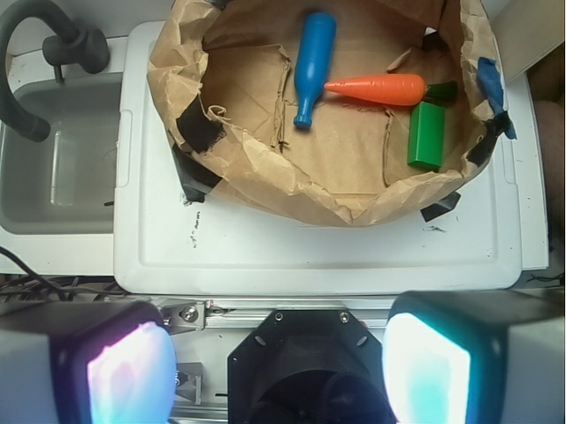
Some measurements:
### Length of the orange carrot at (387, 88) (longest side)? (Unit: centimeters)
9.3 centimeters.

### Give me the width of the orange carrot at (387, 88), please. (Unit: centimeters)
2.4 centimeters.

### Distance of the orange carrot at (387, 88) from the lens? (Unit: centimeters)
26.5 centimeters.

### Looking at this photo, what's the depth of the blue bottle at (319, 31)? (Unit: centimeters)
26.9 centimeters.

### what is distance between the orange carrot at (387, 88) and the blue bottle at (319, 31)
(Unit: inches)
3.3 inches.

